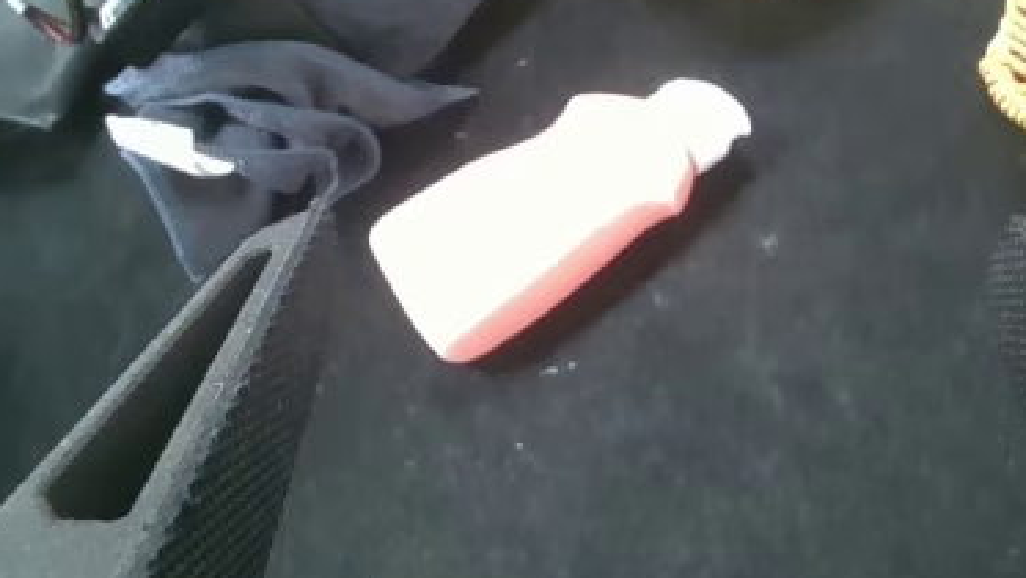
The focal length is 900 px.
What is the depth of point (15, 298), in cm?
32.8
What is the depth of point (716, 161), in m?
0.277
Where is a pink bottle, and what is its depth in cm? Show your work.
Location: (501, 238)
Opposite edges: (404, 305), (725, 92)
Apparent size = sqrt((725 - 404)**2 + (305 - 92)**2) = 385 px
True size ~ 11.6 cm
Depth = focal length * true size / apparent size = 900 * 11.6 / 385 = 27.1 cm
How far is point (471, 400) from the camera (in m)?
0.263
